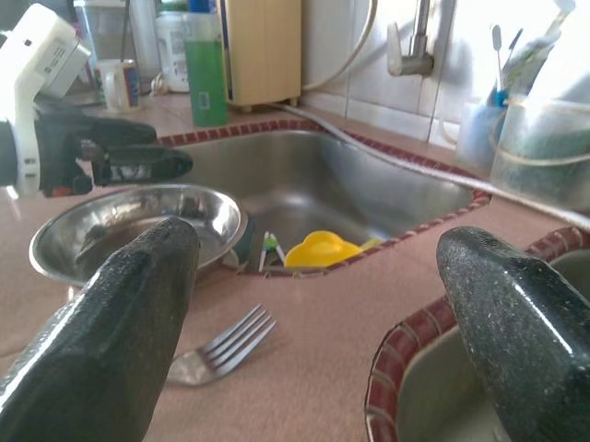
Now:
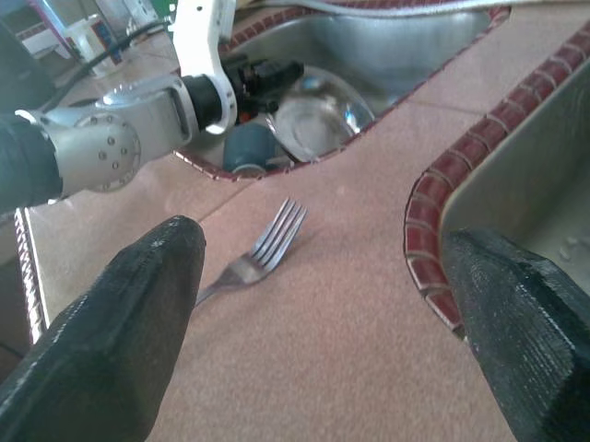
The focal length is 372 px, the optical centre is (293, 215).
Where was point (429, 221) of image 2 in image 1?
[392, 377]
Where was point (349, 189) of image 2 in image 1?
[324, 317]
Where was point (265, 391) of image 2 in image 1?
out of view
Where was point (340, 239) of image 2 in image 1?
[304, 369]
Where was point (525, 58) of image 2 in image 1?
hidden
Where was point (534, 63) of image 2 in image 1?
hidden
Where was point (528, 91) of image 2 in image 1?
hidden
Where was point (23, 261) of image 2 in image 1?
out of view
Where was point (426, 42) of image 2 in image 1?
[415, 194]
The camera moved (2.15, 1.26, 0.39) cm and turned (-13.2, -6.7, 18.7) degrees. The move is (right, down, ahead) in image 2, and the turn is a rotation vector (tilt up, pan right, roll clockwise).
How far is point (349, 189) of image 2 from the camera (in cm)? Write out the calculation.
Same point in image 1: (324, 317)
Lens distortion: small
With the camera's turn undone = (324, 317) rotated by (13.2, 6.7, -18.7) degrees = (383, 209)
Parallax in x = 383 - 349 = 34 px
Pixels from centre = 383 - 293 = 90 px
Depth = (focal length × move right - pixels from centre × move ahead) / parallax = (372 × 2.15 - 90 × 0.39) / 34 = (799.8 - 35.1) / 34 = 764.7 / 34 = 22.5 cm
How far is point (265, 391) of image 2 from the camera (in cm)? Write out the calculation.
Same point in image 1: out of view, so can't triangulate
Estimated depth ≈ 14.9 cm
